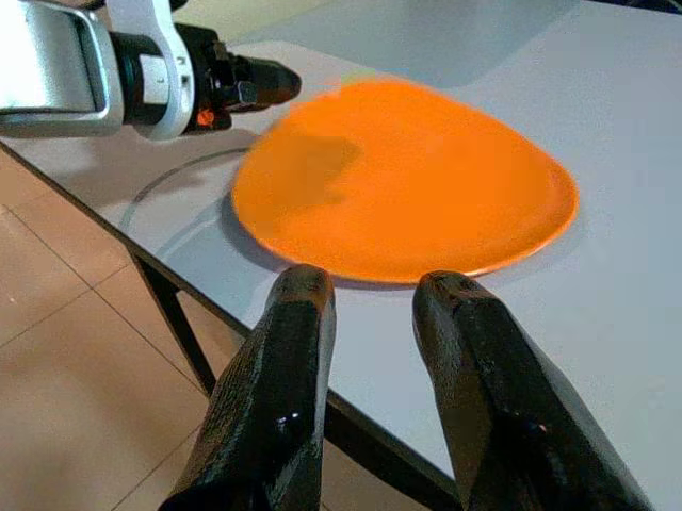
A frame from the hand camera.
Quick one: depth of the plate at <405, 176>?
0.318 m
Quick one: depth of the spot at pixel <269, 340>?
0.067 m
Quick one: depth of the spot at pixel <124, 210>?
0.309 m
